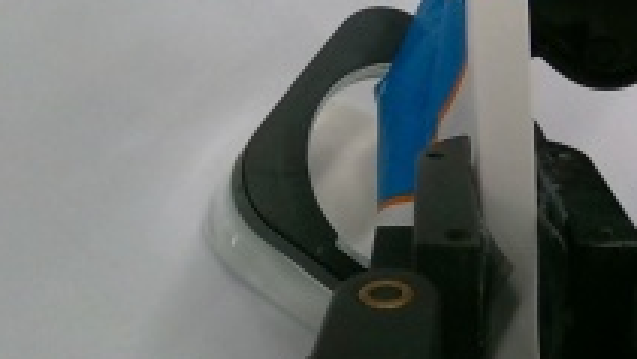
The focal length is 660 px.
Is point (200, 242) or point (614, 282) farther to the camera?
point (200, 242)

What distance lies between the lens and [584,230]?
0.261 ft

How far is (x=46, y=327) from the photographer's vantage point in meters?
0.216

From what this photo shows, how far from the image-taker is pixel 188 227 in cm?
23.5

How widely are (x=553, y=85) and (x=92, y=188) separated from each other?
0.652 ft

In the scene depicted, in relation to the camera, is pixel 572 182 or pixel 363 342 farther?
pixel 572 182

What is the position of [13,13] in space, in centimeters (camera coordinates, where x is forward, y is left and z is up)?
(23.8, 9.9, 5.5)

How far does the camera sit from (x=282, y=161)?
163 mm

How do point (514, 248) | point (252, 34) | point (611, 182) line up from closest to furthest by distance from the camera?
point (514, 248) < point (252, 34) < point (611, 182)

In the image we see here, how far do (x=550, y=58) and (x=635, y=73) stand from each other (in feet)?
0.079

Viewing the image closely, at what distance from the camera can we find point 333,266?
0.160 meters

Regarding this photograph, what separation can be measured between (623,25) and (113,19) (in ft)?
0.567

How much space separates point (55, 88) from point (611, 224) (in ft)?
0.659

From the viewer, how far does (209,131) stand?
0.245m

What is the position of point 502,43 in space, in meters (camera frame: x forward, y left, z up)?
(0.094, -0.027, 0.020)

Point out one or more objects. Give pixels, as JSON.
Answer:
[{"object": "blue printed band", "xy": [424, 76]}]

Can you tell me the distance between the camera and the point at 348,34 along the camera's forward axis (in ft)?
0.579

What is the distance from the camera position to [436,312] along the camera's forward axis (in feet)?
0.232
